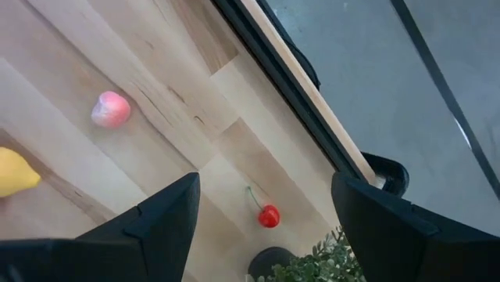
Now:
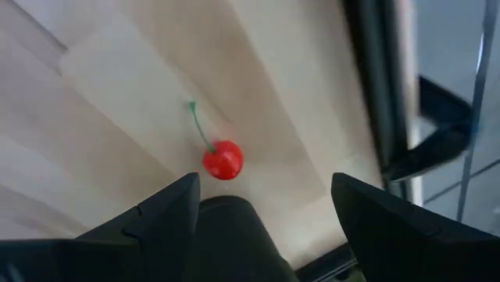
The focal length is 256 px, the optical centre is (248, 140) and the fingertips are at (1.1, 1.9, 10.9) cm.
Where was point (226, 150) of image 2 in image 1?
[269, 209]
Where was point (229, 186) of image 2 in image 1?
[273, 239]
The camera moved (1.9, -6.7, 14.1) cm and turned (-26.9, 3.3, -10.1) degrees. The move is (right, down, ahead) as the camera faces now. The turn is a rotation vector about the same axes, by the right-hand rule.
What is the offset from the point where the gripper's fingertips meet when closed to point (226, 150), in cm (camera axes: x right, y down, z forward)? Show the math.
Match in image 1: (269, 209)
Lens distortion: small
With the camera's turn undone = (269, 209) rotated by (26.9, -3.3, 10.1) degrees = (252, 88)
Disparity in y = 88 - 150 = -62 px
Pixels from centre = 88 - 140 = -52 px
Depth = (focal length * move down - pixels from centre * move ahead) / disparity = (256 * (-6.7) - (-52) * 14.1) / (-62) = (-1715.2 - (-733.2)) / (-62) = -982 / (-62) = 15.8 cm
Right of the camera = (x - centre x) * depth / focal length = (226 - 248) * 15.8 / 256 = -1.4 cm
Down from the camera = (y - centre y) * depth / focal length = (150 - 140) * 15.8 / 256 = 0.6 cm
From the fingertips = (right, down, depth) - fingertips = (-1.4, 0.6, 15.8) - (1.1, 1.9, 10.9) = (-2.5, -1.3, 4.9) cm
If I closed now, would that point be between the fingertips? no
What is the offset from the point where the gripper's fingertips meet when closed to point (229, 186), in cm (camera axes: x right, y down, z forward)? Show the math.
Match in image 1: (273, 239)
Lens distortion: small
With the camera's turn undone = (273, 239) rotated by (26.9, -3.3, 10.1) degrees = (251, 116)
Disparity in y = 116 - 186 = -70 px
Pixels from centre = 116 - 140 = -24 px
Depth = (focal length * move down - pixels from centre * move ahead) / disparity = (256 * (-6.7) - (-24) * 14.1) / (-70) = (-1715.2 - (-338.4)) / (-70) = -1376.8 / (-70) = 19.7 cm
Right of the camera = (x - centre x) * depth / focal length = (229 - 248) * 19.7 / 256 = -1.5 cm
Down from the camera = (y - centre y) * depth / focal length = (186 - 140) * 19.7 / 256 = 3.5 cm
From the fingertips = (right, down, depth) - fingertips = (-1.5, 3.5, 19.7) - (1.1, 1.9, 10.9) = (-2.6, 1.6, 8.8) cm
If I closed now, would that point be between the fingertips? no
